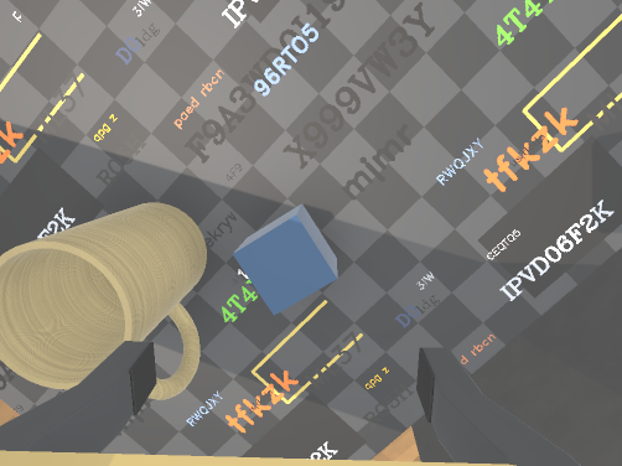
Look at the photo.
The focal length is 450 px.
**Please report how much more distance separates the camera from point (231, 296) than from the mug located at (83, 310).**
About 5.1 cm

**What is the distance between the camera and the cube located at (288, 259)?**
About 25.1 cm

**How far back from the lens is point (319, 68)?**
About 27.0 cm

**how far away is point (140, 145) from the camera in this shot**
About 28.5 cm

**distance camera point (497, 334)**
About 29.9 cm

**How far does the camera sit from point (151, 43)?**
About 27.2 cm

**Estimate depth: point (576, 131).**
About 26.9 cm

